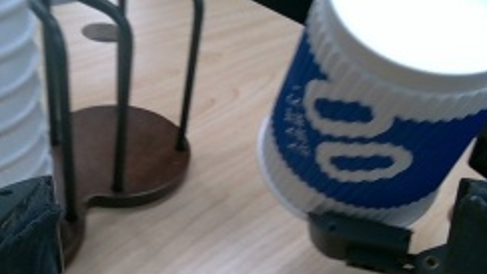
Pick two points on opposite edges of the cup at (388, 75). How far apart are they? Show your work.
Real size ≈ 5.9 cm
Edge pixels: (303, 35), (486, 121)
Size in the image = √((486 - 303)² + (121 - 35)²) = 202 px
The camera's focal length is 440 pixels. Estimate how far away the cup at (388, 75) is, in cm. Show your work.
Depth = focal length × real size / size in the image = 440 × 5.9 / 202 = 12.9 cm
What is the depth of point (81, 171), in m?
0.29
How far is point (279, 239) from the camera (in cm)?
29.4
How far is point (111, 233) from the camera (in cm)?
27.5
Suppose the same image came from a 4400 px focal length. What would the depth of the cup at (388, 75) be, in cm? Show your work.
Depth = focal length × real size / size in the image = 4400 × 5.9 / 202 = 128.5 cm
